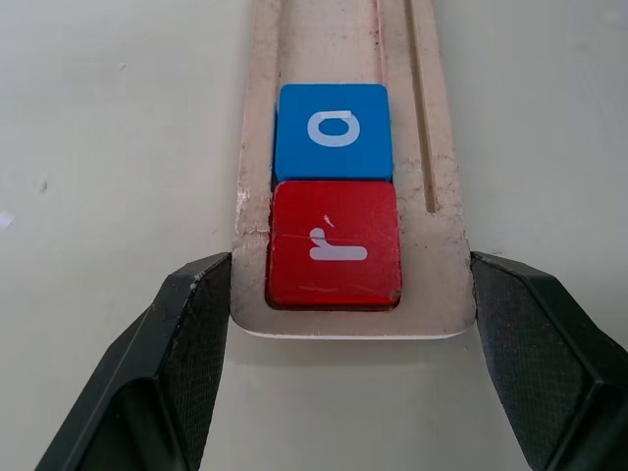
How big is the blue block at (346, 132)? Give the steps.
True size: about 3.0 cm
Edges: (277, 132), (390, 132)
Apparent size = 390 - 277 = 113 px
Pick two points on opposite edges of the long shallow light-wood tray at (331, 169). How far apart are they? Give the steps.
True size: about 5.8 cm
Edges: (239, 169), (456, 169)
Apparent size = 456 - 239 = 217 px
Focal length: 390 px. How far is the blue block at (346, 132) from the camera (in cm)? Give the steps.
Depth = focal length * true size / apparent size = 390 * 3.0 / 113 = 10.4 cm
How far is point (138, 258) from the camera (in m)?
0.108
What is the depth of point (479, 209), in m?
0.108
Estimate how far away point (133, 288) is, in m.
0.105
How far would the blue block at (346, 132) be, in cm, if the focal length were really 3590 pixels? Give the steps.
Depth = focal length * true size / apparent size = 3590 * 3.0 / 113 = 95.3 cm
